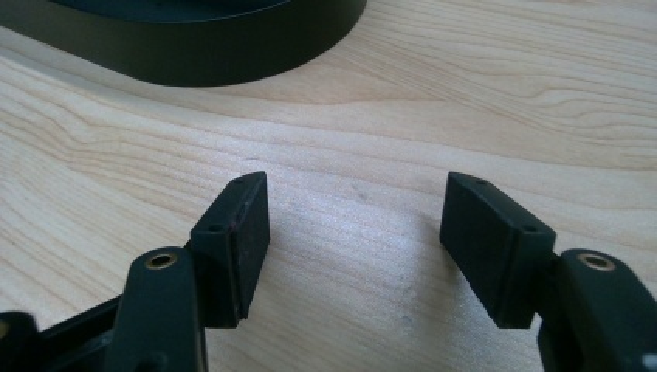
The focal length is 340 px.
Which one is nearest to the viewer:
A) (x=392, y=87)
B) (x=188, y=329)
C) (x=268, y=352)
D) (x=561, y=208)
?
(x=188, y=329)

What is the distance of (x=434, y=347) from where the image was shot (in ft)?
0.301

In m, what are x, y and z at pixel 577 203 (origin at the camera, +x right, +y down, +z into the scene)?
(0.085, 0.006, 0.113)

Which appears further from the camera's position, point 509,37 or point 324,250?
point 509,37

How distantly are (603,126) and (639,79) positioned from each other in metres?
0.036

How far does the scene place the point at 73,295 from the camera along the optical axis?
0.098 metres

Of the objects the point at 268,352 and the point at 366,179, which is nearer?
the point at 268,352

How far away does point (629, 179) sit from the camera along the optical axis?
0.118m

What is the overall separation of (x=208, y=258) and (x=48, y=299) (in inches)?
2.73

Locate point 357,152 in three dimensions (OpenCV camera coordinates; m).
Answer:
(0.011, -0.012, 0.123)

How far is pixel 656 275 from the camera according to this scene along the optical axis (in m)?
0.102

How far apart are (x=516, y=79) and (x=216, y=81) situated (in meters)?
0.126

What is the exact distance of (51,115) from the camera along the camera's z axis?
0.434ft

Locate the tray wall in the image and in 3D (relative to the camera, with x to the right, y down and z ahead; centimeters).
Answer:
(192, 58), at (-5.0, -4.8, 12.5)

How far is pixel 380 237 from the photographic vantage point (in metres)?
0.107

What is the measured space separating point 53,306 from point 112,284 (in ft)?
0.054

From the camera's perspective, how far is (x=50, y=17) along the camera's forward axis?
0.419 ft

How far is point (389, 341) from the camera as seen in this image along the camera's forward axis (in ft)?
0.303
